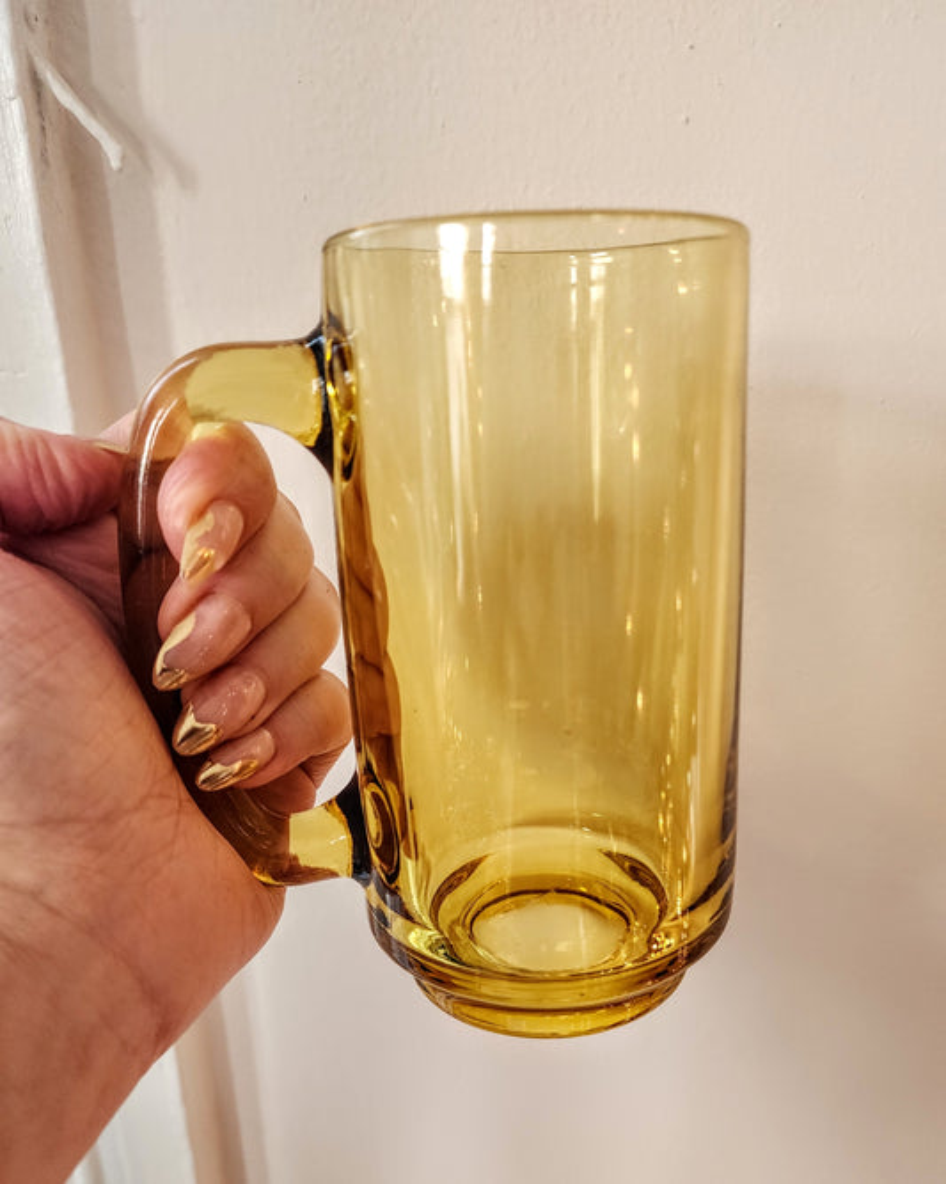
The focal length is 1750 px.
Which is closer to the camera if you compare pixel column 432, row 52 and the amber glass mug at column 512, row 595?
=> The amber glass mug at column 512, row 595.
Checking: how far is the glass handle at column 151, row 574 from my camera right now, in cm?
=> 33.8 cm.
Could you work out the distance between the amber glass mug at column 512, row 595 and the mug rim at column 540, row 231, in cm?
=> 6.4 cm.
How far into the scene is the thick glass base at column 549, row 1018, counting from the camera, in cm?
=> 31.4 cm.
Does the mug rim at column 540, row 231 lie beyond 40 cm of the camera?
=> No.
